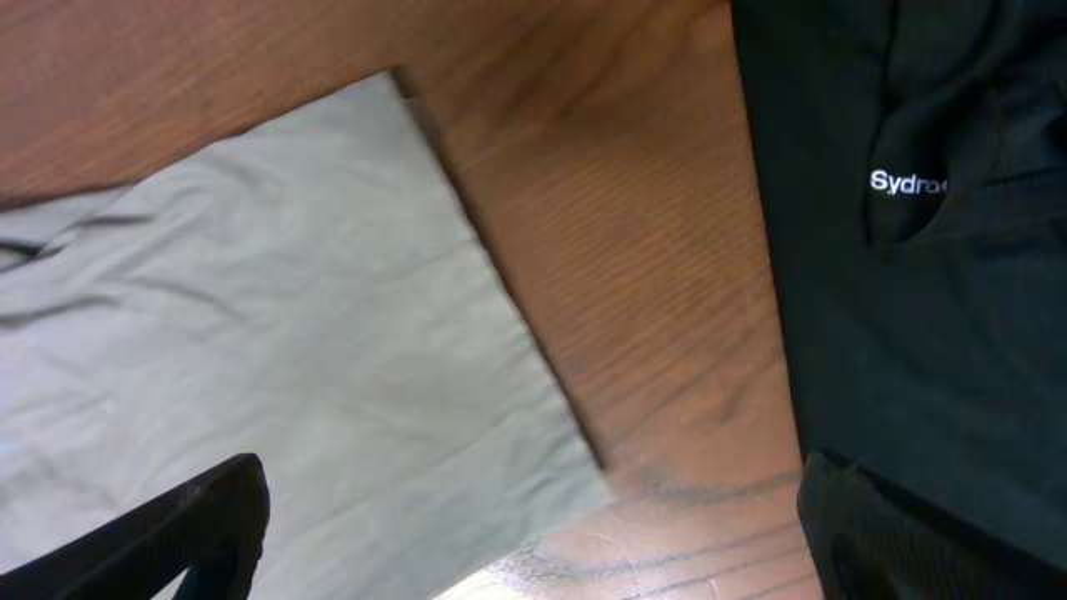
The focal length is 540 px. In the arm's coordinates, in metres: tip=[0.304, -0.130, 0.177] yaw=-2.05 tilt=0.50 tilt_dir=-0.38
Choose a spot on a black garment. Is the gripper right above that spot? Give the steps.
Black garment: at (917, 250)
Going straight down, the gripper lands at: (550, 390)
Error right in the image: about 0.181 m
Error up in the image: about 0.072 m
Image right, in the arm's axes = (cos(yaw), sin(yaw)) = (cos(-2.05), sin(-2.05)) = (-0.461, -0.887)
Image up, in the arm's axes = (-sin(yaw), cos(yaw)) = (0.887, -0.461)
Move = error right * image right + error up * image up = 0.181 * (-0.461, -0.887) + 0.072 * (0.887, -0.461) = (-0.020, -0.194) m
New position = tip + move = (0.304, -0.130) + (-0.020, -0.194) = (0.284, -0.324) m
Distance to move = sqrt((-0.020)^2 + (-0.194)^2) = 0.195 m
Lined up (within 0.02 m)? 0.195 >= 0.02, so no
